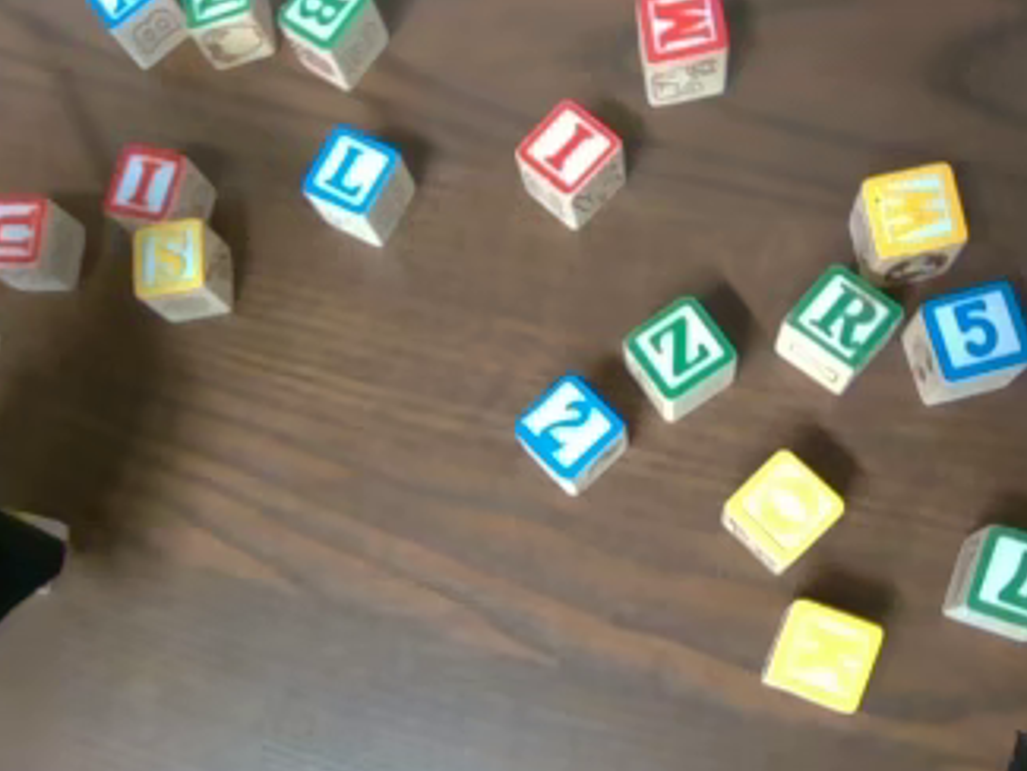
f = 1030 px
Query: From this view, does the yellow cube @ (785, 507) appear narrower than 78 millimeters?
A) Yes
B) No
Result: A) Yes
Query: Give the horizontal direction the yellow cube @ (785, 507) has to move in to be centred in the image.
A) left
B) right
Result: A) left
